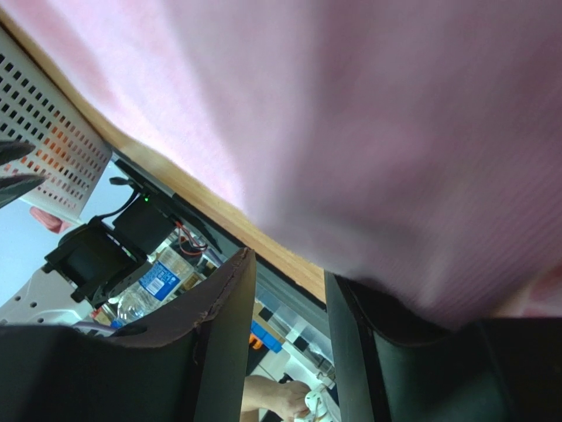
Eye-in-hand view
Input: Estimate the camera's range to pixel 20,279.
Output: 71.1 centimetres.
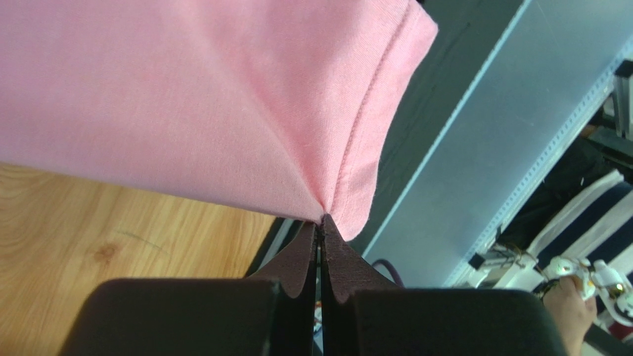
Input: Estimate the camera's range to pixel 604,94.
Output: 57.2 centimetres.
